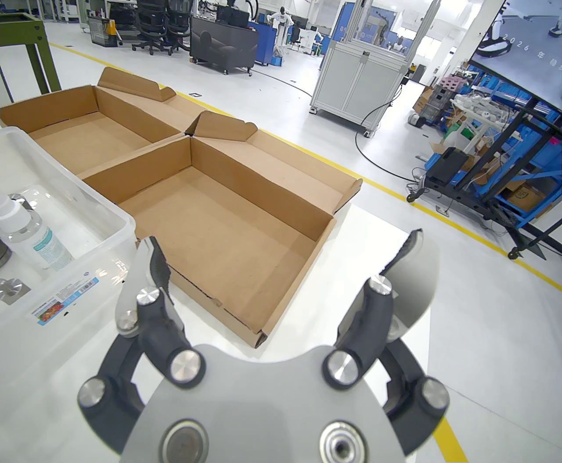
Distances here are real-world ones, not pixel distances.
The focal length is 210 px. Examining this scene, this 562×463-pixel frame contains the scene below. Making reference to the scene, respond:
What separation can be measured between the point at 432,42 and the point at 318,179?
6.648 m

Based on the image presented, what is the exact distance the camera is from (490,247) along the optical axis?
64.49 inches

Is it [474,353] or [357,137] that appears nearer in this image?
[474,353]

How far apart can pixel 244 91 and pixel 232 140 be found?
9.363 feet

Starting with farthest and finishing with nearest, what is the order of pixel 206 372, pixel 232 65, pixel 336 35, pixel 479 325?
pixel 336 35 → pixel 232 65 → pixel 479 325 → pixel 206 372

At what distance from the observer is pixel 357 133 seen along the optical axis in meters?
2.724

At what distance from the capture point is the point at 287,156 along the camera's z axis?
575 mm

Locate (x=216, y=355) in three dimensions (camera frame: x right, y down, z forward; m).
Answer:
(-0.017, 0.039, 0.060)

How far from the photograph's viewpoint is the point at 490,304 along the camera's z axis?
1204 mm

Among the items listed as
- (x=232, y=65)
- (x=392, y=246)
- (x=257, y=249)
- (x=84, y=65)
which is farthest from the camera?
(x=232, y=65)

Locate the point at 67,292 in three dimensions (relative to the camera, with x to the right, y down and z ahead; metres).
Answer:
(-0.193, 0.066, 0.185)

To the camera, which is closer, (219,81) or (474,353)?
(474,353)

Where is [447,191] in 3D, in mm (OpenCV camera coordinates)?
(1559, -274, 1798)

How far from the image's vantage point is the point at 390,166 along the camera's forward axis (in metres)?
2.225

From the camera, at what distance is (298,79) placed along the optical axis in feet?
14.174

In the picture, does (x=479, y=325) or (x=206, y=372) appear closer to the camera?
(x=206, y=372)

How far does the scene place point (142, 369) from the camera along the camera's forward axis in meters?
0.213

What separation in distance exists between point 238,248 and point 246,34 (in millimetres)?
4127

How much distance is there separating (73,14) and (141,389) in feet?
22.875

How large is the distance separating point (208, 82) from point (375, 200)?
265.8 centimetres

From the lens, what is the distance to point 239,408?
0.049 m

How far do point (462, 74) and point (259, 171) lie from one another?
5134 millimetres

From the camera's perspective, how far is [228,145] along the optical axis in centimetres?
46.4
